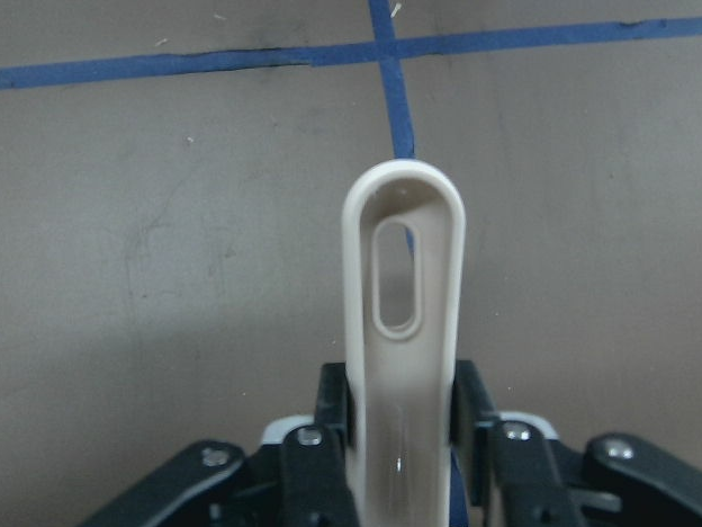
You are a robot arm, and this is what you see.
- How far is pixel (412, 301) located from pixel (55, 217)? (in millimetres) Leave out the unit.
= 161
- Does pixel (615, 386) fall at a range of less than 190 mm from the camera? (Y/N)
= N
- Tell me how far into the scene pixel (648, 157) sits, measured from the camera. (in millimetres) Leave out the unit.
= 258
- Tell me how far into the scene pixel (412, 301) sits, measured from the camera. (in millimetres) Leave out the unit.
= 240
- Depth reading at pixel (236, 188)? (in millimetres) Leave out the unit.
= 238
